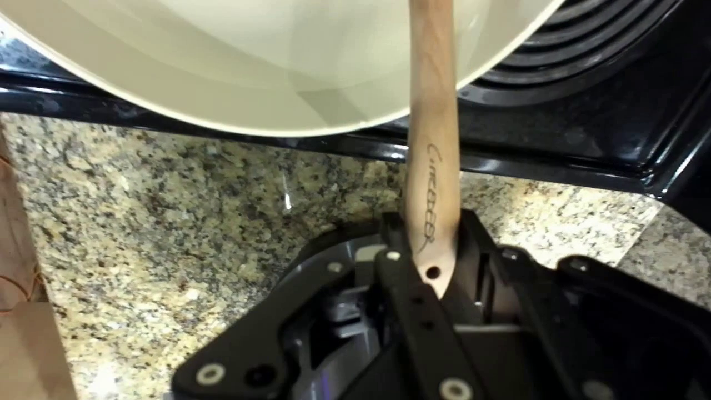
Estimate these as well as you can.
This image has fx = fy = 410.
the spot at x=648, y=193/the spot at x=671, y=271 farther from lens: The spot at x=671, y=271.
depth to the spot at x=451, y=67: 16.6cm.
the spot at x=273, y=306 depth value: 10.3cm.
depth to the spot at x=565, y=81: 26.8cm.
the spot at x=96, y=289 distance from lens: 39.4cm.
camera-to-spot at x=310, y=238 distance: 39.5cm.
